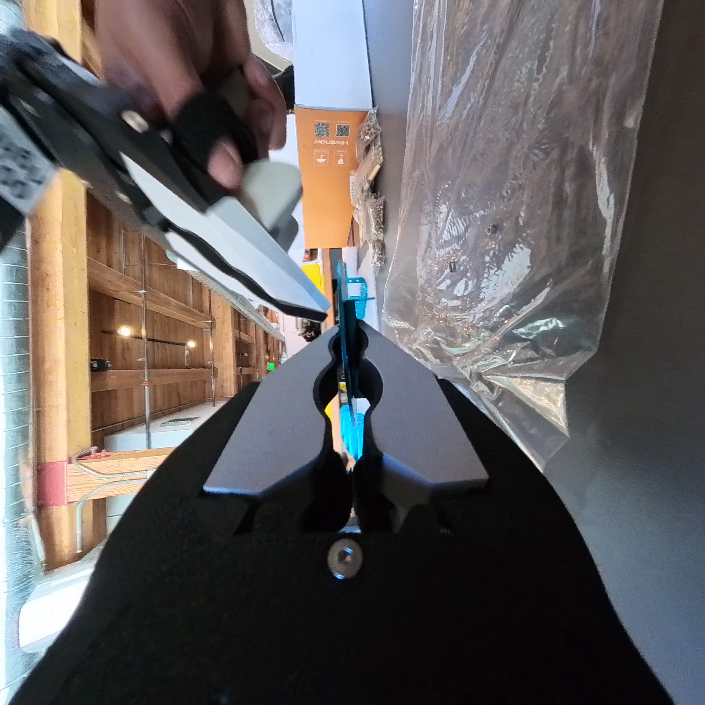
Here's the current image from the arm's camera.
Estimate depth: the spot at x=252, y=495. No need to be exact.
0.06 m.

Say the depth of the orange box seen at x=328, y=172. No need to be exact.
0.40 m.

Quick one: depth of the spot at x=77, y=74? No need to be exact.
0.11 m.

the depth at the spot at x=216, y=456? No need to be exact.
0.07 m.

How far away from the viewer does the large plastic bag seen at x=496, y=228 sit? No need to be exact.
0.13 m.

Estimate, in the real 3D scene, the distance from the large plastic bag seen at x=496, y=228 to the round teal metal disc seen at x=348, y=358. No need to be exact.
0.09 m.

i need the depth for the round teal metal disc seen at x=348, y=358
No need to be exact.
0.12 m.

